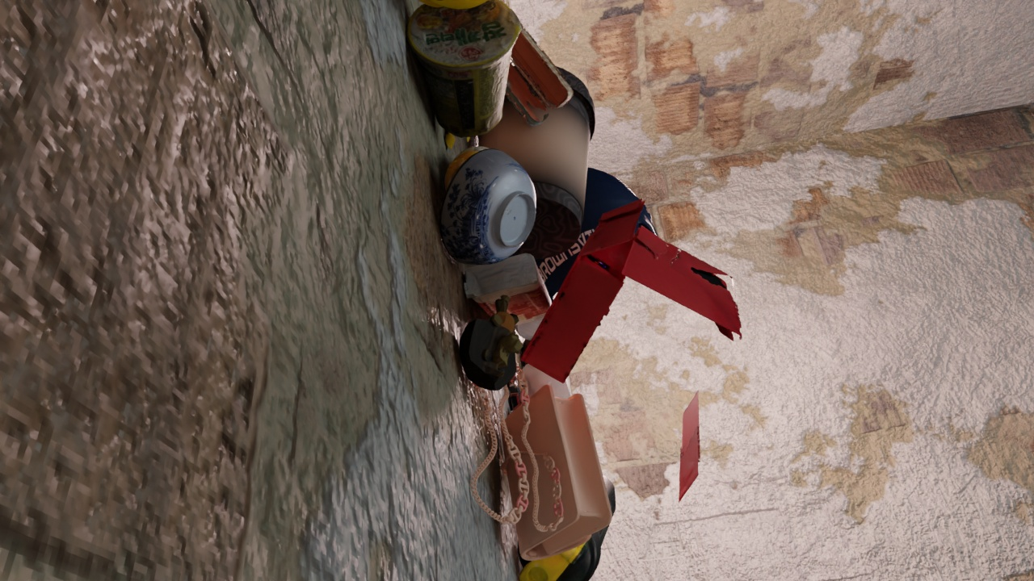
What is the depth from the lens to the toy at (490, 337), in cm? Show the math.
Edges: (498, 298), (498, 390)
True span parallel to the image plane ≈ 8.6 cm
Span in the image = 390 - 298 = 92 px
Focal length ≈ 740 px
Distance = focal length * true span / span in the image = 740 * 8.6 / 92 = 69.2 cm
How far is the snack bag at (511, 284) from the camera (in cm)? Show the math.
Edges: (463, 289), (546, 289)
True span parallel to the image plane ≈ 9.6 cm
Span in the image = 546 - 463 = 83 px
Distance = focal length * true span / span in the image = 740 * 9.6 / 83 = 85.6 cm
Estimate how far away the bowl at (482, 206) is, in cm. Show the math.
Edges: (481, 146), (481, 265)
True span parallel to the image plane ≈ 11.1 cm
Span in the image = 265 - 146 = 119 px
Distance = focal length * true span / span in the image = 740 * 11.1 / 119 = 69.0 cm
